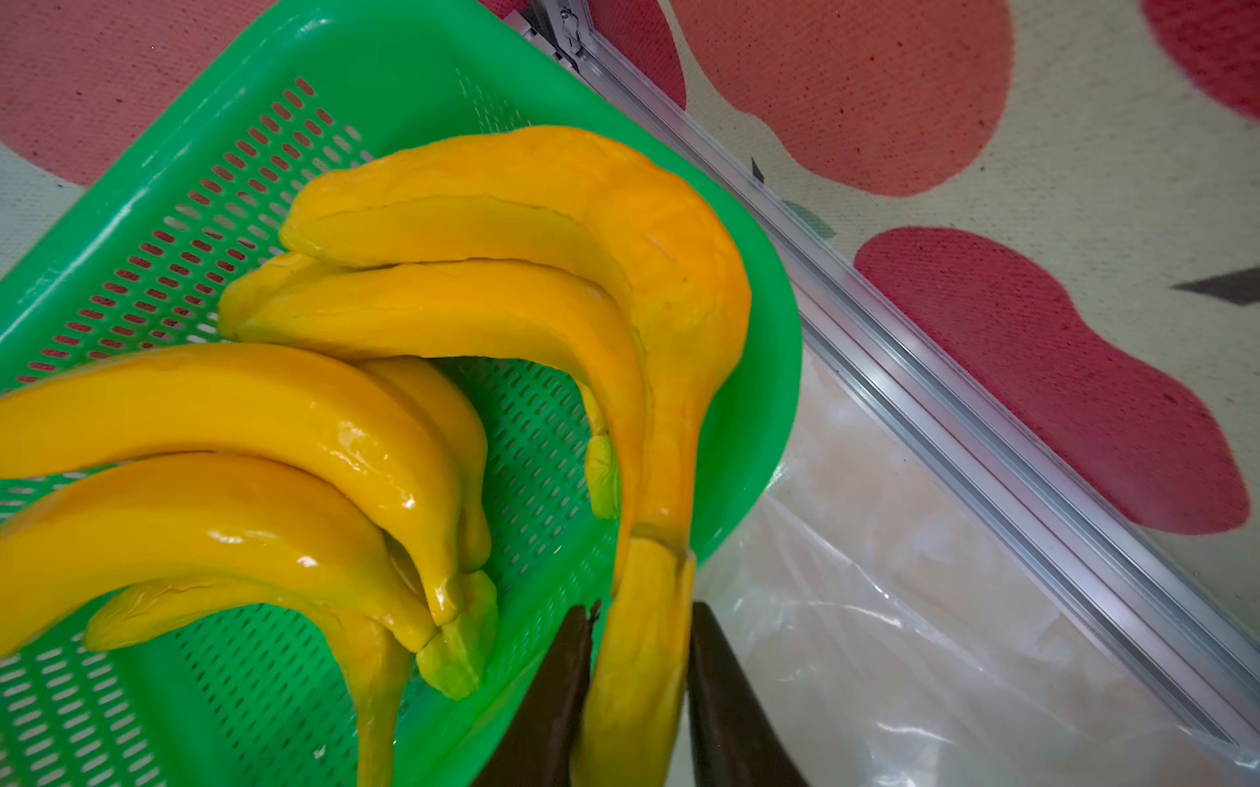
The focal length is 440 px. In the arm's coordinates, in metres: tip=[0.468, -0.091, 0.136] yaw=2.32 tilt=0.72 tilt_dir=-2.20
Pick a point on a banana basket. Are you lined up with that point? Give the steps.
Banana basket: pixel (343, 83)
Where the gripper would land if lowered straight down: (632, 635)
Gap right in the image ≈ -0.132 m
Gap up in the image ≈ 0.188 m
Image right, in the arm's axes = (cos(yaw), sin(yaw)) = (cos(2.32), sin(2.32)) = (-0.681, 0.732)
Image up, in the arm's axes = (-sin(yaw), cos(yaw)) = (-0.732, -0.681)
Move = gap right × image right + gap up × image up = -0.132 × (-0.681, 0.732) + 0.188 × (-0.732, -0.681) = (-0.048, -0.225) m
New position = tip + move = (0.468, -0.091) + (-0.048, -0.225) = (0.420, -0.316) m
Length of the move = √((-0.048)² + (-0.225)²) = 0.230 m
Lined up (within 0.02 m)? 0.230 ≥ 0.02, so no
